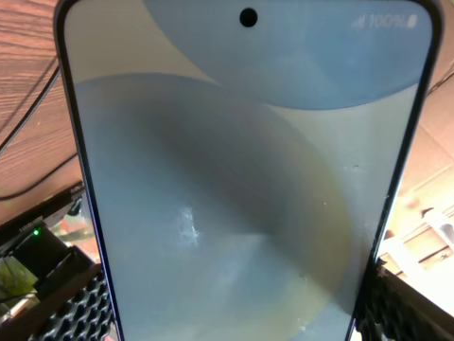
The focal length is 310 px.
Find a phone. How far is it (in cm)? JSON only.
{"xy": [246, 99], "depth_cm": 6.7}
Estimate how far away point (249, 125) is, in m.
0.07
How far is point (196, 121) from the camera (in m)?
0.07
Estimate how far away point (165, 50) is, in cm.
6.3
